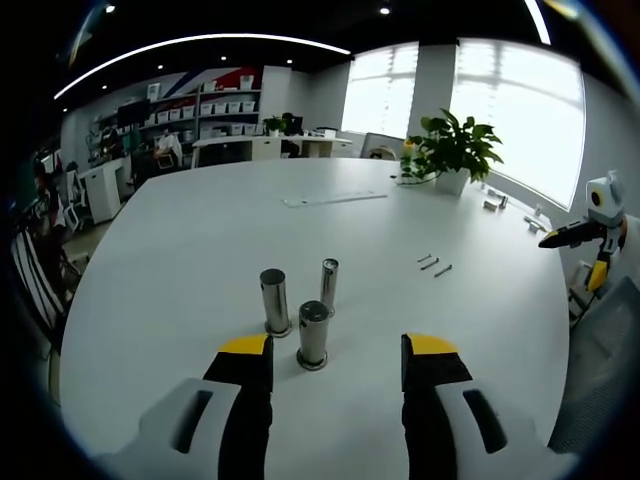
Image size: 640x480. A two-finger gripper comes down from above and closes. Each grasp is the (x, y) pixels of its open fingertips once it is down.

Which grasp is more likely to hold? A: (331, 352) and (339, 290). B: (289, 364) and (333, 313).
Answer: B

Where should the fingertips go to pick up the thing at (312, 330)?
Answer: [[281, 323], [345, 350]]

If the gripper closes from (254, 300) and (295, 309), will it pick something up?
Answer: Yes

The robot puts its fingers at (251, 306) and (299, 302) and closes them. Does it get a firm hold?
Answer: Yes

